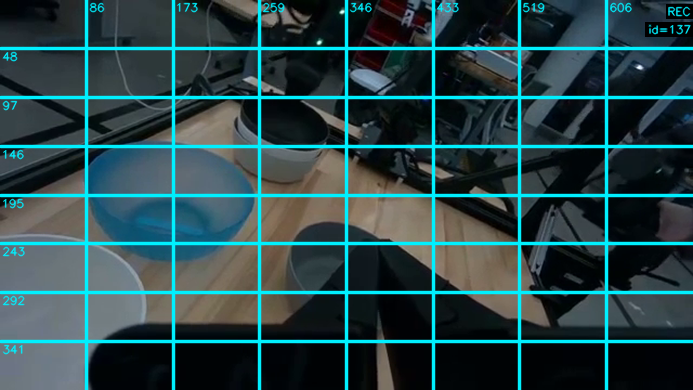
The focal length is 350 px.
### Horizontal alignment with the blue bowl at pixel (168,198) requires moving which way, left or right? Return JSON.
{"answer": "left"}

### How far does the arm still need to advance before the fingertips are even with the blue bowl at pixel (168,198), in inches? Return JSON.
{"answer_in": 13.0}

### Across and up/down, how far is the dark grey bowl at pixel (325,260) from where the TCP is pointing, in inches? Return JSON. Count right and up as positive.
{"right_in": -1.7, "up_in": -7.2}

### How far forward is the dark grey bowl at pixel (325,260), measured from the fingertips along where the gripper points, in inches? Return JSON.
{"answer_in": 12.4}

